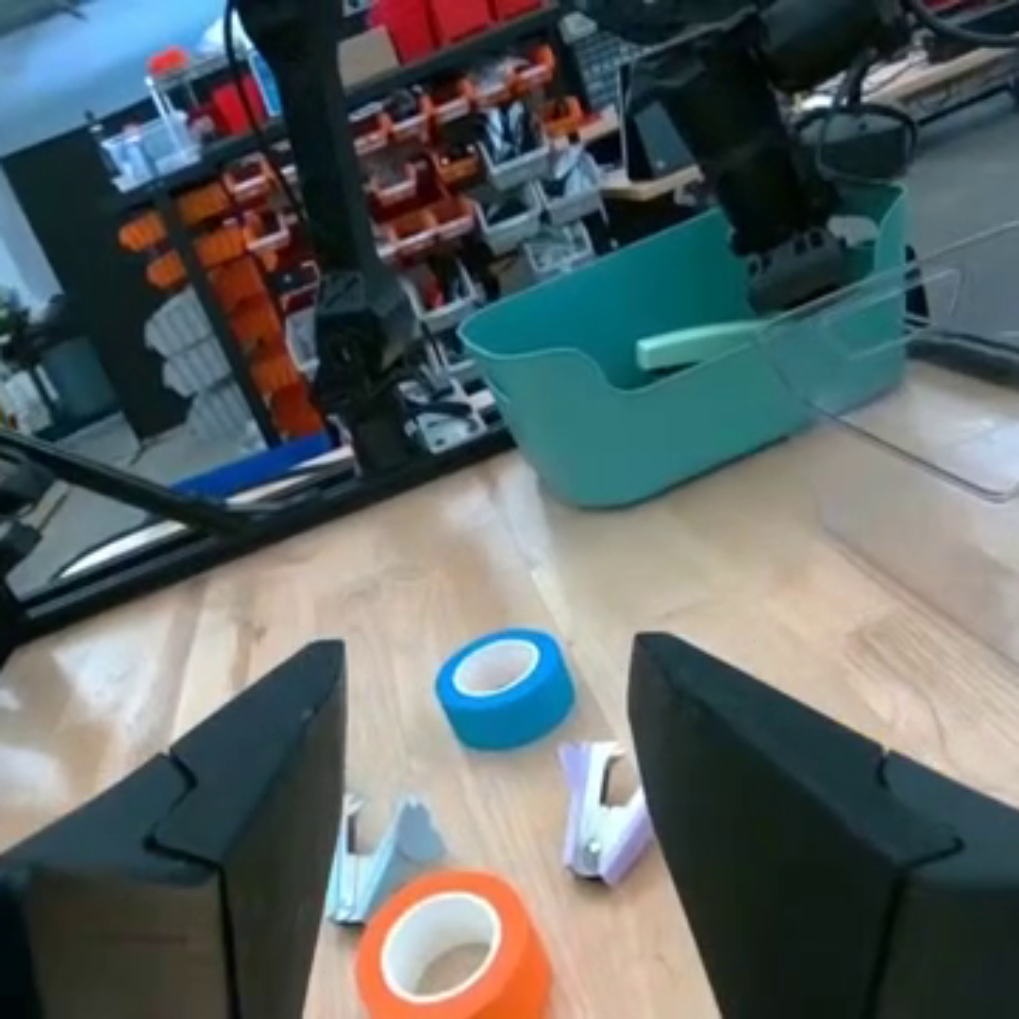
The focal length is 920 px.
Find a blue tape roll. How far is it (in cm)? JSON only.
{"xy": [502, 677], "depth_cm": 45.4}
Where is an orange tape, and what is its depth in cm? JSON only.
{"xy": [454, 910], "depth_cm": 32.1}
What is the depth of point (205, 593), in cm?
72.8
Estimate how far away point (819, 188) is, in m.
0.567
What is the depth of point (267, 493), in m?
0.867
